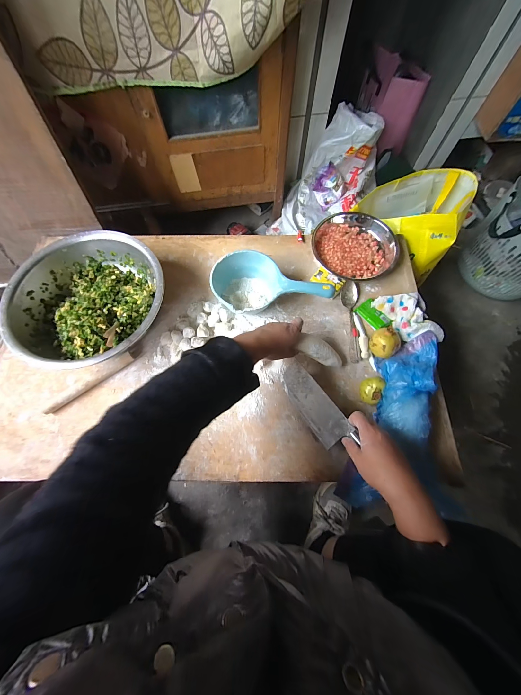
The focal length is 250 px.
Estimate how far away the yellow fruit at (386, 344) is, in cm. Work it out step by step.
Edge pixels: (384, 327), (384, 359)
Actual span parallel to the image plane ≈ 6.8 cm
Span in the image = 359 − 327 = 32 px
Distance from the camera = focal length × actual span ÷ span in the image = 250 × 6.8 ÷ 32 = 53.1 cm
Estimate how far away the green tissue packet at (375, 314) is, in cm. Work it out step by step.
Edge pixels: (364, 301), (385, 327)
Actual span parallel to the image plane ≈ 7.8 cm
Span in the image = √((385 − 364)² + (327 − 301)²) = 33 px
Distance from the camera = focal length × actual span ÷ span in the image = 250 × 7.8 ÷ 33 = 59.1 cm
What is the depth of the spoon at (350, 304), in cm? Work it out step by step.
Edge pixels: (350, 280), (351, 362)
Actual span parallel to the image plane ≈ 19.0 cm
Span in the image = √((351 − 350)² + (362 − 280)²) = 82 px
Distance from the camera = focal length × actual span ÷ span in the image = 250 × 19.0 ÷ 82 = 57.9 cm
